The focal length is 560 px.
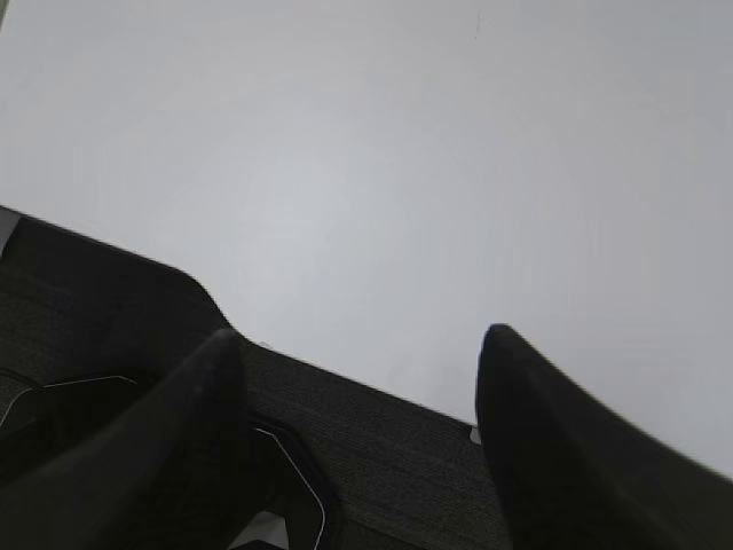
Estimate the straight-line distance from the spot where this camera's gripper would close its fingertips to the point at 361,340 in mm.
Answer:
184

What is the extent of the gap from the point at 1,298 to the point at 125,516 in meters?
1.16

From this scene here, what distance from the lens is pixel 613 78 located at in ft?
1.14

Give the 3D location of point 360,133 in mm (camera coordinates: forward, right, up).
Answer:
(339, -5, 73)

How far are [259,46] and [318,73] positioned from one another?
4.3 centimetres

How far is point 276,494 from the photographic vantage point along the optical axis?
786 millimetres

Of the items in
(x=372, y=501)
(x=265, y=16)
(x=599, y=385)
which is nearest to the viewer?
(x=599, y=385)

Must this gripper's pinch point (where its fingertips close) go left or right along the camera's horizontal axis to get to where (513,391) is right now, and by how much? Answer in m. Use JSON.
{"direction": "right", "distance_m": 0.026}

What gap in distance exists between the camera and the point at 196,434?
0.09m

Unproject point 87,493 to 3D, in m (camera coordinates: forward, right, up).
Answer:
(0.066, -0.033, -0.028)

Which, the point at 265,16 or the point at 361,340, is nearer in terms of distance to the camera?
the point at 361,340

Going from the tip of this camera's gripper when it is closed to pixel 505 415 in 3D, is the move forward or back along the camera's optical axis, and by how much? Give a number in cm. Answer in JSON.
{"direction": "back", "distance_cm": 1.9}

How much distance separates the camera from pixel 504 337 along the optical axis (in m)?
0.11

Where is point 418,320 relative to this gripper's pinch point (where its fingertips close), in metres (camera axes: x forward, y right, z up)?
(0.185, 0.028, -0.011)

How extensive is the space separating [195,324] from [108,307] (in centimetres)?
16.3

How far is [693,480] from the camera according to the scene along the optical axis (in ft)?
0.22

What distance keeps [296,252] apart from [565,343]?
0.15 meters

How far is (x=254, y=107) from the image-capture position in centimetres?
34.5

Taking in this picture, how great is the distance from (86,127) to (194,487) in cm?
31.2

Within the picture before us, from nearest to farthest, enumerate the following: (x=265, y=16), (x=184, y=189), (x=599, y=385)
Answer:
(x=599, y=385) < (x=184, y=189) < (x=265, y=16)

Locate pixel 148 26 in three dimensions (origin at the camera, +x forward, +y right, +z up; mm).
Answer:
(362, -141, 145)

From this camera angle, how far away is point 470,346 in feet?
0.99

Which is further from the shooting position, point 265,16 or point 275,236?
point 265,16

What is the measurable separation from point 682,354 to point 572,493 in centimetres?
26.5

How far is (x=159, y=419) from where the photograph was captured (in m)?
0.08

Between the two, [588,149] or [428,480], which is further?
[428,480]

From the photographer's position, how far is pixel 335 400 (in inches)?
38.62
